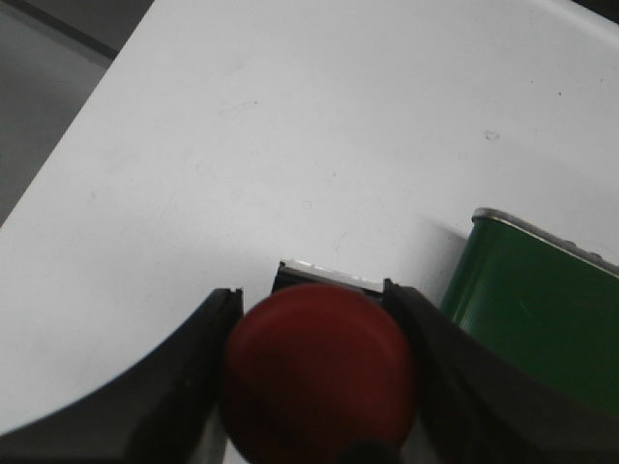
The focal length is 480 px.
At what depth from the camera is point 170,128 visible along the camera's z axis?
11.43 inches

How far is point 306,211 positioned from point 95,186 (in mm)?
124

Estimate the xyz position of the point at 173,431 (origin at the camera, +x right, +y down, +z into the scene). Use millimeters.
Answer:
(-20, 33, 72)

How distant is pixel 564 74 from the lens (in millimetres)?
314

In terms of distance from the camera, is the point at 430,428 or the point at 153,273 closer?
the point at 430,428

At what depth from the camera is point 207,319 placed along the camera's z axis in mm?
103

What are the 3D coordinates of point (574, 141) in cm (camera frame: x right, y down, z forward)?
(16.8, -4.5, 30.6)

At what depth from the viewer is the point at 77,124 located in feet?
0.940

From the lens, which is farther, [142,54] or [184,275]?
[142,54]

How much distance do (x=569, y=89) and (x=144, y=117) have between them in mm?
270

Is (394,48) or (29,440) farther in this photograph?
(394,48)

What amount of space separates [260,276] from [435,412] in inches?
7.87

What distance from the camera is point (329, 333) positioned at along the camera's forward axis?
9.4 centimetres

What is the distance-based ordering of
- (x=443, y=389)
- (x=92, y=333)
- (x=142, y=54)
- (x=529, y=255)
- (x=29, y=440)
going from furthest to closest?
(x=142, y=54) > (x=92, y=333) > (x=529, y=255) > (x=443, y=389) > (x=29, y=440)

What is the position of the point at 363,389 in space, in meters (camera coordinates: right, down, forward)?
(0.010, 0.034, 0.091)

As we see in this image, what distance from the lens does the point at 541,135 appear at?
306 mm

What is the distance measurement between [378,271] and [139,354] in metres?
0.144

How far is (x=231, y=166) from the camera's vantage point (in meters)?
0.289

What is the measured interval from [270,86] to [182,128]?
0.060 meters

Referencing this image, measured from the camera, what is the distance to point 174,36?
30.1cm

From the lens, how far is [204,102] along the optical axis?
0.295m

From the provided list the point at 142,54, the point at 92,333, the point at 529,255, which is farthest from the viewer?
the point at 142,54

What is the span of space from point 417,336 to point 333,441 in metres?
0.027
